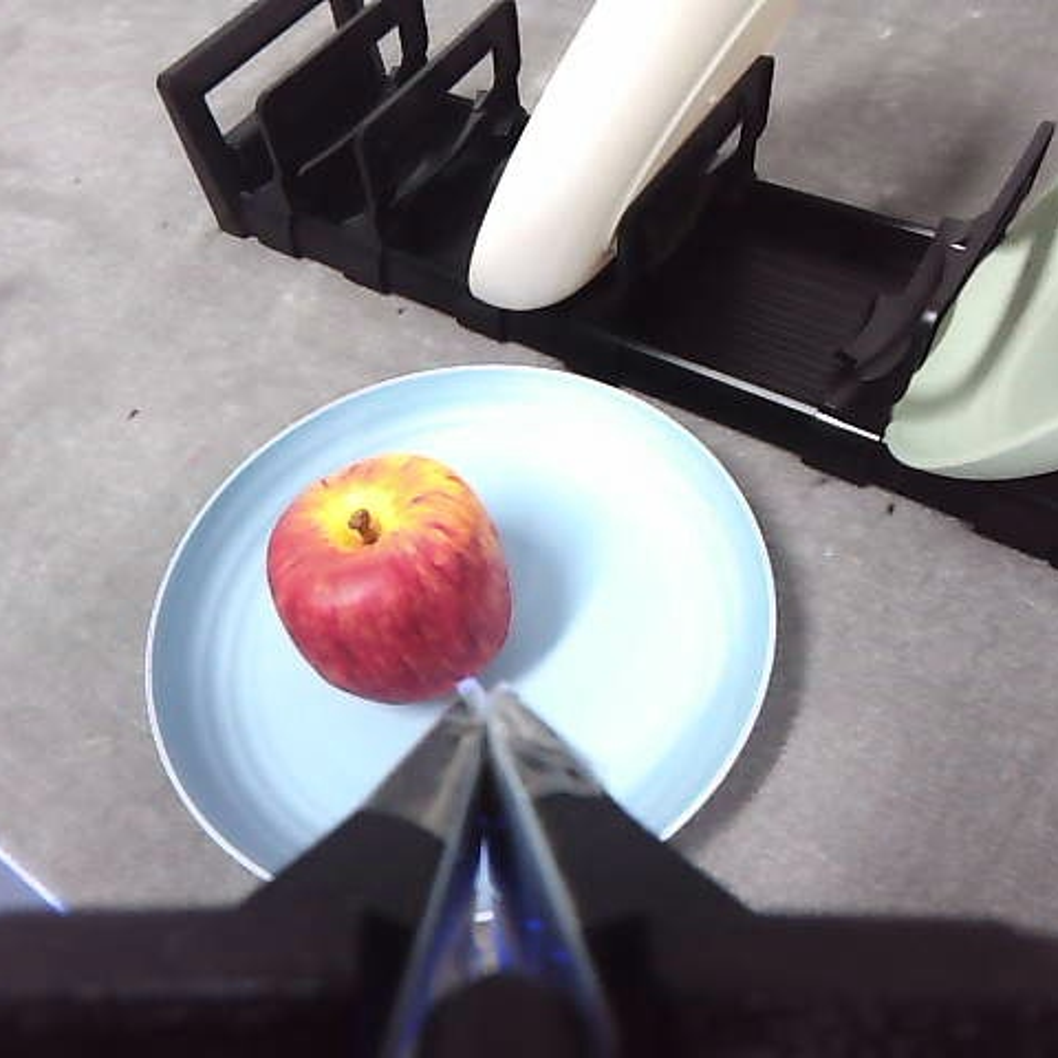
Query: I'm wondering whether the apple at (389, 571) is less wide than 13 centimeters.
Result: Yes.
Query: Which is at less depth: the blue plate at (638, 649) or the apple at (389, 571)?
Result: The apple.
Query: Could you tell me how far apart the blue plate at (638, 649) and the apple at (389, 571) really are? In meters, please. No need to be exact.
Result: 0.10 meters.
